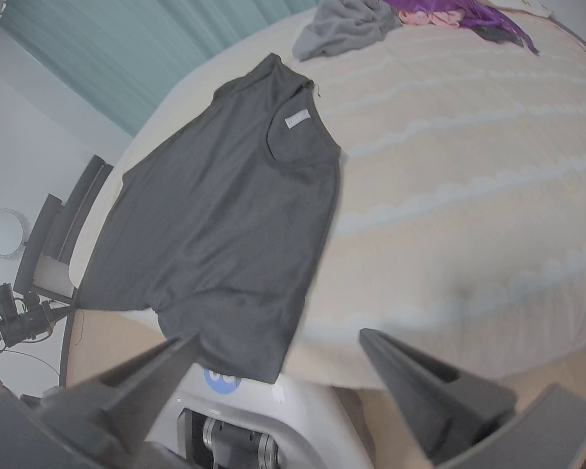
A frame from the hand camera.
farther item, the spot at (341, 176) vs the spot at (172, 278)	The spot at (172, 278).
the spot at (176, 115) vs the spot at (245, 112) farther	The spot at (176, 115).
proximity winner the spot at (386, 239) vs the spot at (300, 99)	The spot at (386, 239).
